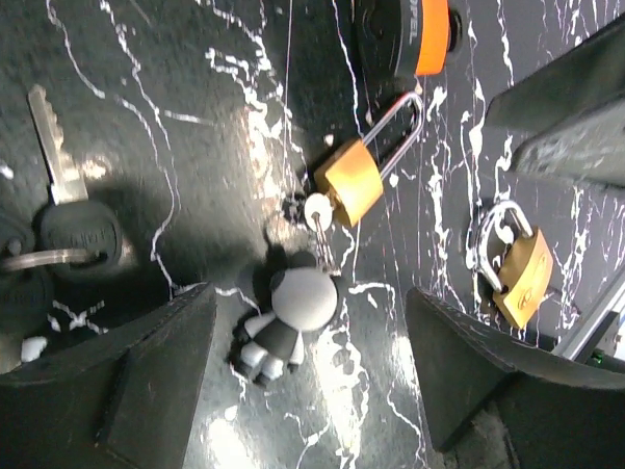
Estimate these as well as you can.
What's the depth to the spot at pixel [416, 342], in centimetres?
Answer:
13.3 centimetres
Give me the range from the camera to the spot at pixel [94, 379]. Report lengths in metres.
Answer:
0.067 metres
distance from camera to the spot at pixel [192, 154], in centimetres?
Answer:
14.3 centimetres
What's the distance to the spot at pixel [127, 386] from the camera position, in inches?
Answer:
3.1 inches
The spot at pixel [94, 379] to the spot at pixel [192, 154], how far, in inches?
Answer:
3.6 inches
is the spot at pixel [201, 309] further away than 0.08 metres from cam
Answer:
yep
